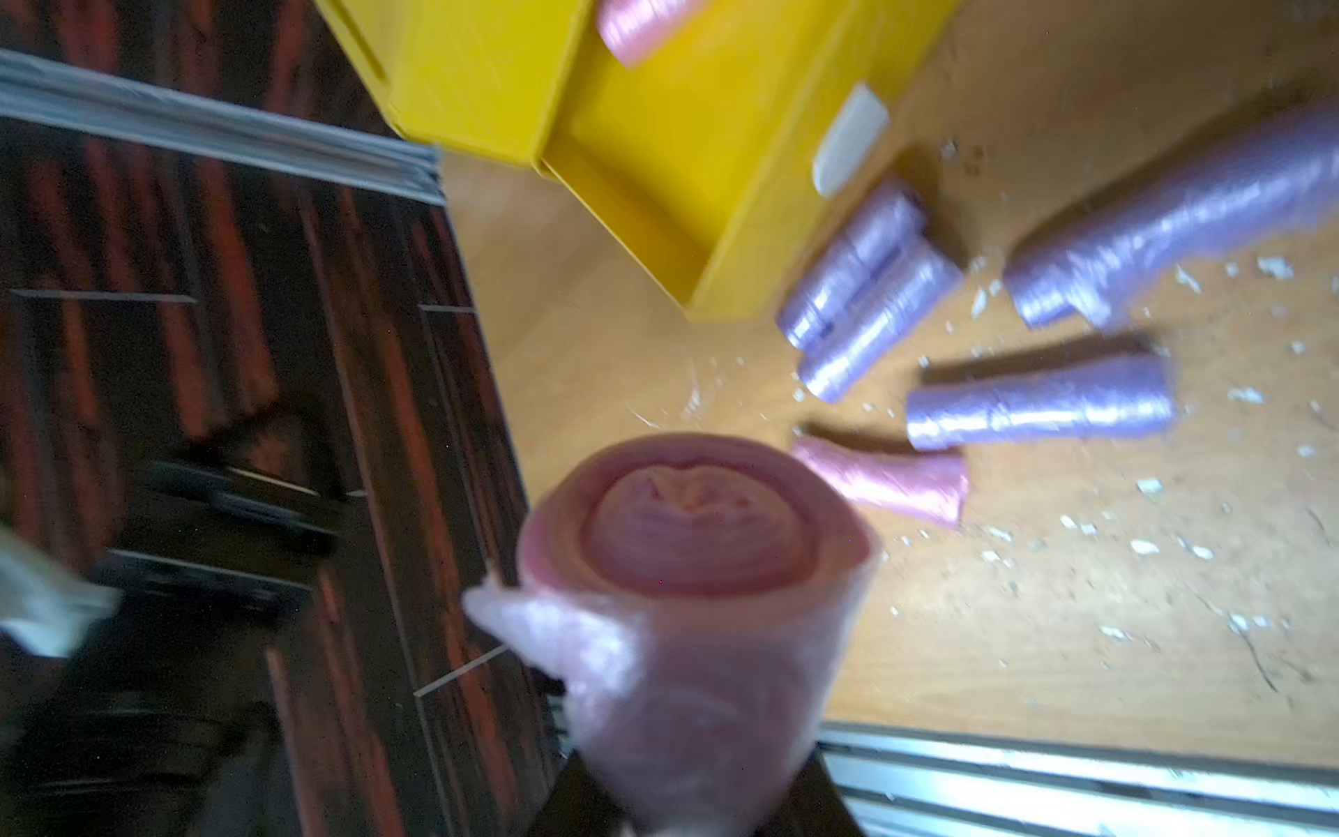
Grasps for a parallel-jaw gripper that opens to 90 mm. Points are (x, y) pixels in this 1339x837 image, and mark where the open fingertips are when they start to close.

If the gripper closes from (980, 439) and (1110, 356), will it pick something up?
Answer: No

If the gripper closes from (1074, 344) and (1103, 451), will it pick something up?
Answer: Yes

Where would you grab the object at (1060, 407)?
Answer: [[1019, 351], [1035, 453]]

